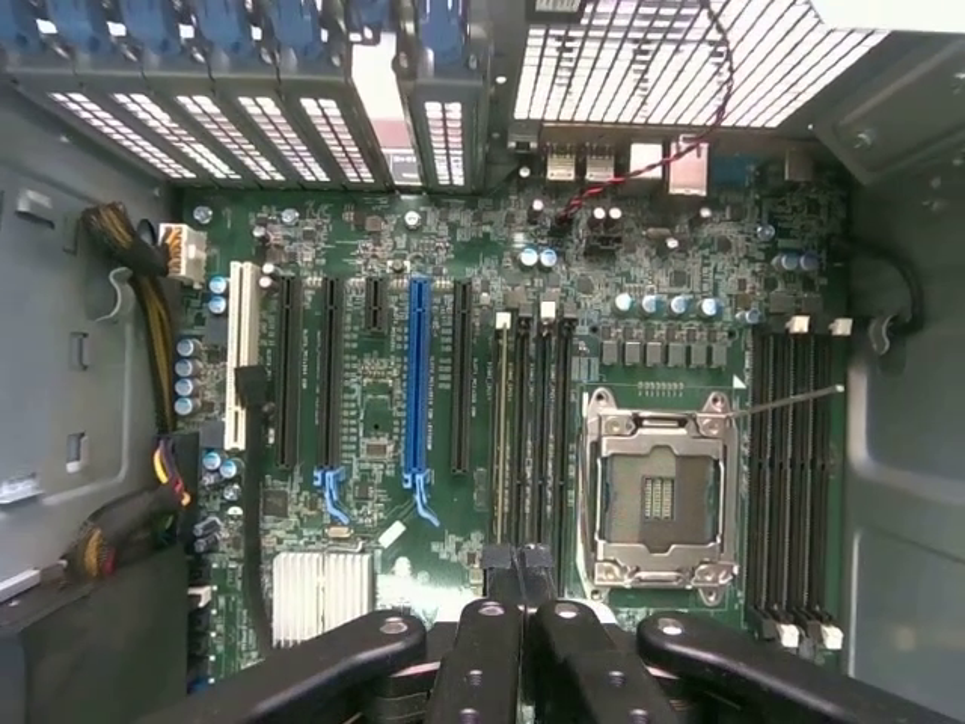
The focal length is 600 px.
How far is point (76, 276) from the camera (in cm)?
21.9
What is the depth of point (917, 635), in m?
0.240
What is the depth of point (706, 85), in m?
0.212
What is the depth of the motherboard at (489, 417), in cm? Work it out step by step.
True size ≈ 31.5 cm
Endpoints: (183, 428), (842, 405)
Size in pixels = √((842 - 183)² + (428 - 405)²) = 659 px
Depth = focal length · true size / size in pixels = 600 · 31.5 / 659 = 28.7 cm
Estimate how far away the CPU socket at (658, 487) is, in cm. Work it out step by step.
True size ≈ 8.3 cm
Endpoints: (655, 586), (662, 410)
Size in pixels = √((662 - 655)² + (586 - 410)²) = 176 px
Depth = focal length · true size / size in pixels = 600 · 8.3 / 176 = 28.3 cm
